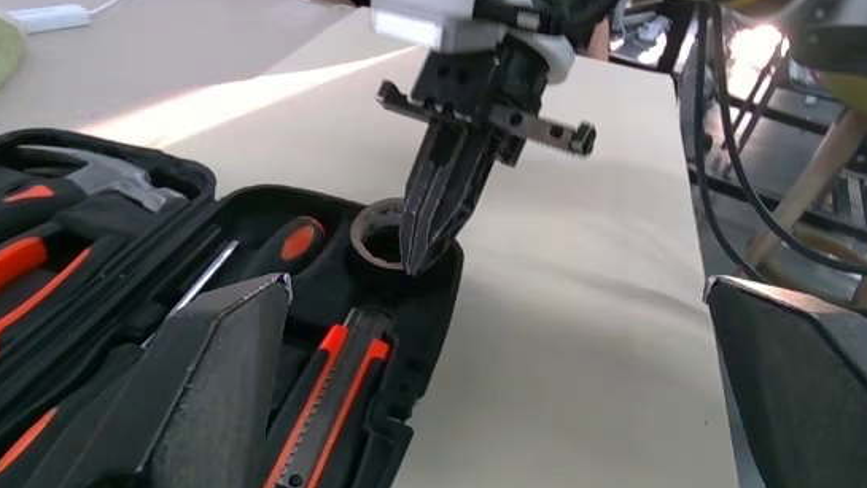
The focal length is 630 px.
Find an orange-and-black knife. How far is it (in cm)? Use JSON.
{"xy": [314, 468], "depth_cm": 21.6}
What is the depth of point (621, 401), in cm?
28.3
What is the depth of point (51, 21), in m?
0.52
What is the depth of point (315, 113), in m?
0.47
